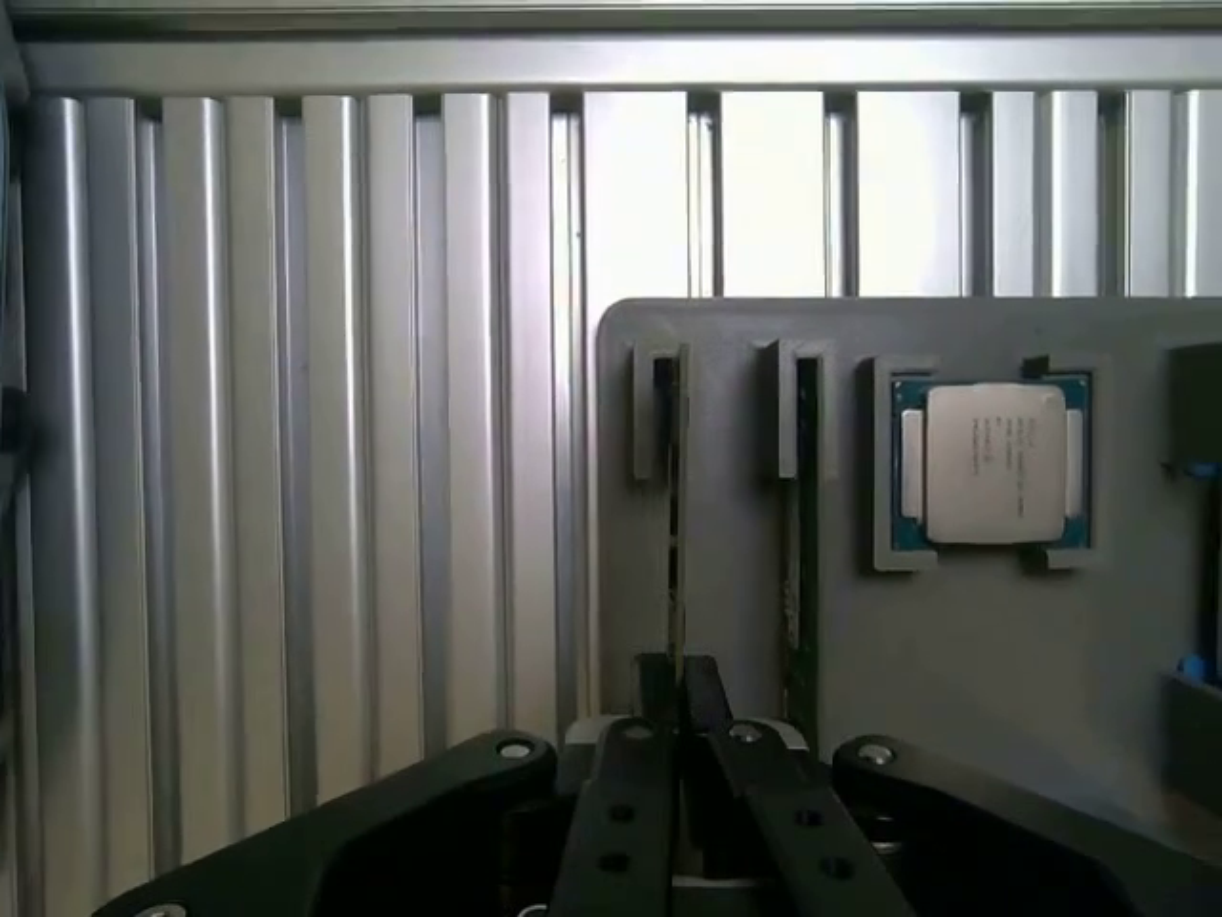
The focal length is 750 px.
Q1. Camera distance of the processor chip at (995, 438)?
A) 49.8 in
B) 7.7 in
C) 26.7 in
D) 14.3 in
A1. B

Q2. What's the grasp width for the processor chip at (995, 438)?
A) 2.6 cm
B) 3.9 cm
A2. B

